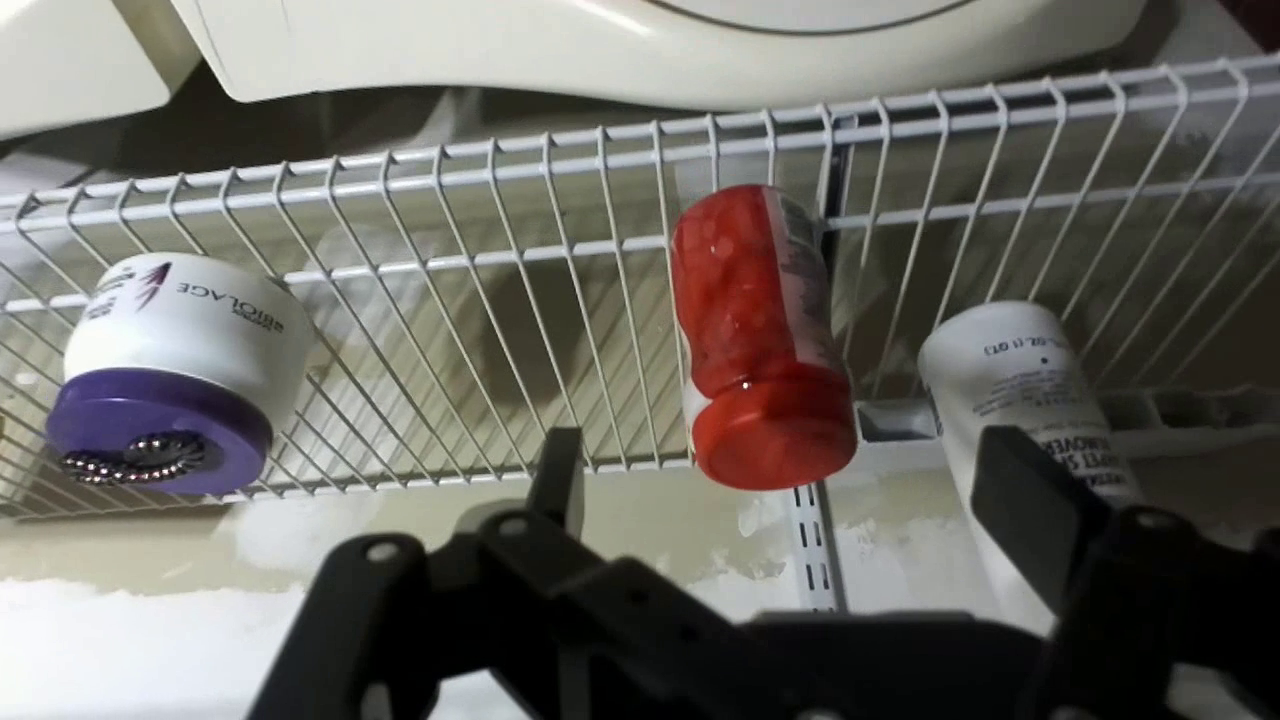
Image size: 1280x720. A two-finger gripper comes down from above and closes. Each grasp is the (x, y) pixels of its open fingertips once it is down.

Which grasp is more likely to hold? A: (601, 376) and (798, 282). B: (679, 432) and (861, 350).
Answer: B

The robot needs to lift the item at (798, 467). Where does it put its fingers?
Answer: [[657, 413], [876, 377]]

